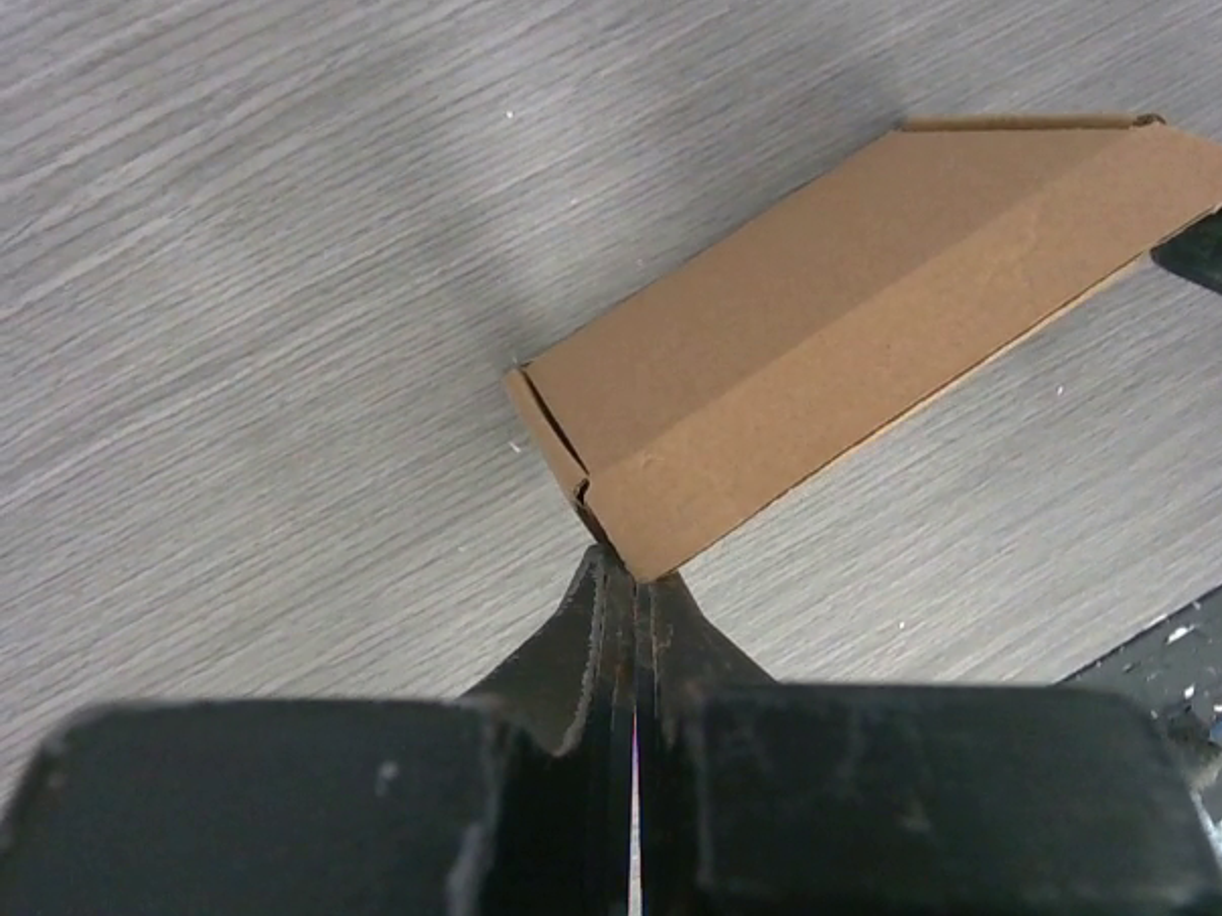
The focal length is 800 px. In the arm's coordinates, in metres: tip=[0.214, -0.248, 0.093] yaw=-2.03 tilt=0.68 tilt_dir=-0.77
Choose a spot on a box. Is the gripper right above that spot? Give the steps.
Box: at (961, 232)
Spot straight below the gripper: (565, 474)
Error right in the image ~ 0.064 m
Error up in the image ~ 0.063 m
Image right, in the arm's axes = (cos(yaw), sin(yaw)) = (cos(-2.03), sin(-2.03)) = (-0.443, -0.896)
Image up, in the arm's axes = (-sin(yaw), cos(yaw)) = (0.896, -0.443)
Move = error right * image right + error up * image up = 0.064 * (-0.443, -0.896) + 0.063 * (0.896, -0.443) = (0.028, -0.085) m
Goal = tip + move = (0.214, -0.248) + (0.028, -0.085) = (0.242, -0.333) m
Distance to move = sqrt(0.028**2 + (-0.085)**2) = 0.089 m
Lined up (within 0.02 m)? 0.089 >= 0.02, so no
